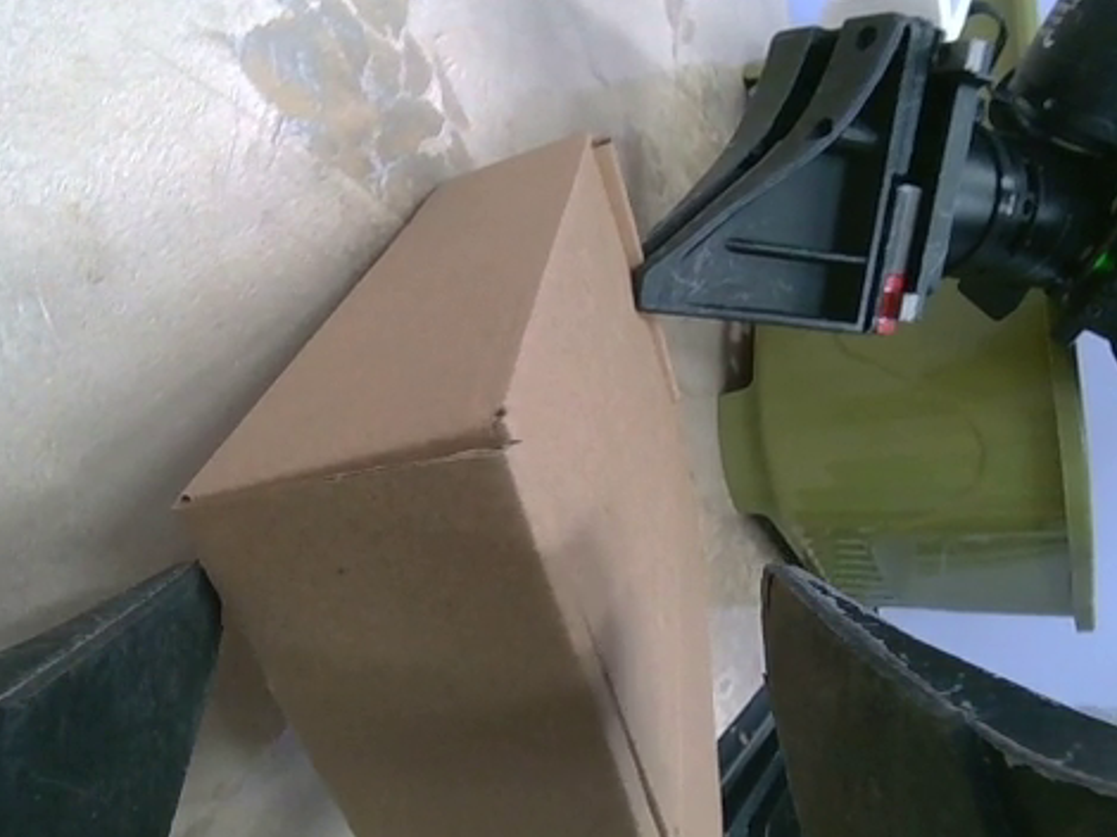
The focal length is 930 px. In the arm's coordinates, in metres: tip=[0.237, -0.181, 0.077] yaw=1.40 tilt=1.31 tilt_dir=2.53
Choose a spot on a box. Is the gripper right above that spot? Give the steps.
Box: at (445, 521)
Going straight down, the gripper lands at: (487, 586)
Offset right in the picture ≈ -0.026 m
Offset up in the picture ≈ 0.007 m
Picture right, in the arm's axes = (cos(yaw), sin(yaw)) = (cos(1.40), sin(1.40)) = (0.170, 0.985)
Picture up, in the arm's axes = (-sin(yaw), cos(yaw)) = (-0.985, 0.170)
Move = offset right * picture right + offset up * picture up = -0.026 * (0.170, 0.985) + 0.007 * (-0.985, 0.170) = (-0.011, -0.024) m
Goal = tip + move = (0.237, -0.181) + (-0.011, -0.024) = (0.226, -0.205) m
Length of the move = sqrt((-0.011)^2 + (-0.024)^2) = 0.026 m
Lined up (within 0.02 m)? 0.026 >= 0.02, so no
